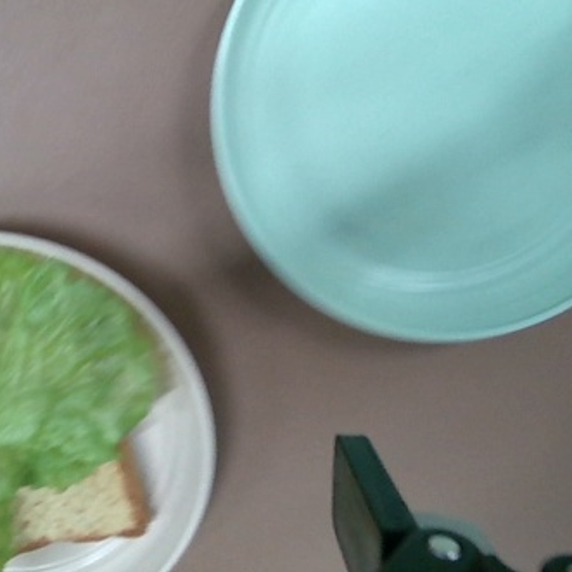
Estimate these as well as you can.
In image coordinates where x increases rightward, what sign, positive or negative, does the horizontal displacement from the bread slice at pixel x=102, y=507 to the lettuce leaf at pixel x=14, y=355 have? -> negative
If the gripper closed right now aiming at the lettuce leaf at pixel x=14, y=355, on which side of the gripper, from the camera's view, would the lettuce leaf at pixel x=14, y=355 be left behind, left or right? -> left
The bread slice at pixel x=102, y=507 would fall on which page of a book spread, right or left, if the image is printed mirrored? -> right
